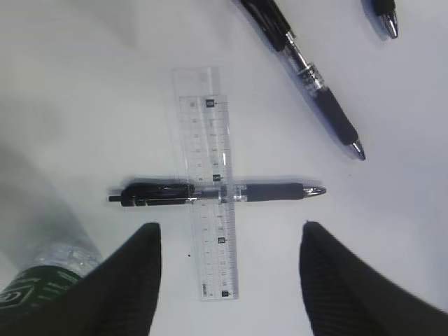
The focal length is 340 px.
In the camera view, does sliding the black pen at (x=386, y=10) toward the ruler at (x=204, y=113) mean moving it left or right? left
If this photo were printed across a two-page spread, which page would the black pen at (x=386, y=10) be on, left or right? right
